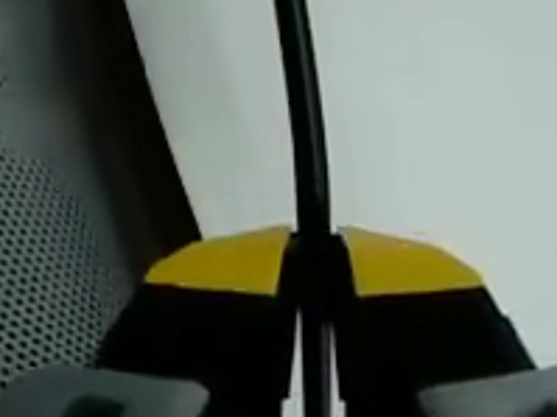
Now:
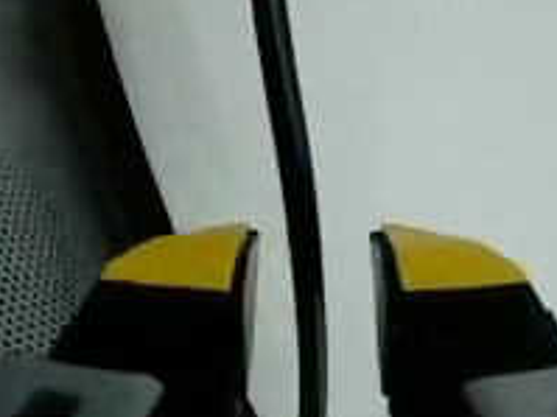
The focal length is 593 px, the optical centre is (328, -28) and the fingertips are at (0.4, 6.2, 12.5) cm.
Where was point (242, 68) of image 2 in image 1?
[266, 80]
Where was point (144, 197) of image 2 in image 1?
[171, 203]
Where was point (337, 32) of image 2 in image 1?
[357, 45]
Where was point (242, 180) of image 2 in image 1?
[267, 185]
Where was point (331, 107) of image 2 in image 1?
[355, 118]
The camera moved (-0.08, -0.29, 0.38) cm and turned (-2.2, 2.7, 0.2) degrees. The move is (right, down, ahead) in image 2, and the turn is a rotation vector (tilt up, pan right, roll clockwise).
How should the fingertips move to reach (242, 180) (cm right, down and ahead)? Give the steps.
In image 1: (267, 185)
Lens distortion: too large to triangulate
Depth by eye: about 19.2 cm
Right of the camera: about -3.0 cm
Down from the camera: about 7.1 cm
From the fingertips = (right, down, depth) - fingertips = (-3.0, 7.1, 19.2) - (0.4, 6.2, 12.5) = (-3.4, 0.9, 6.7) cm
If I closed now, would that point be between the fingertips? no
